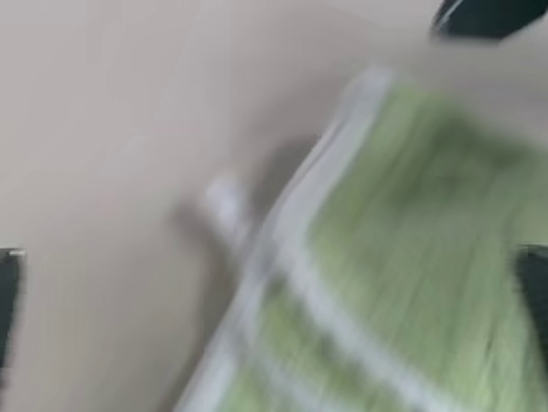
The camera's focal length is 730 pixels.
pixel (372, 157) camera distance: 10.0 in
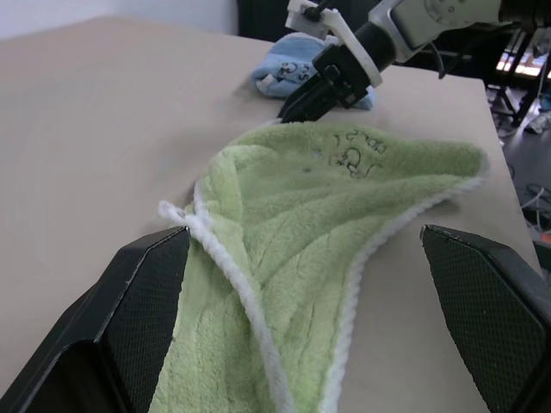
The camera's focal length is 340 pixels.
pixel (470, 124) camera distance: 15.5 in
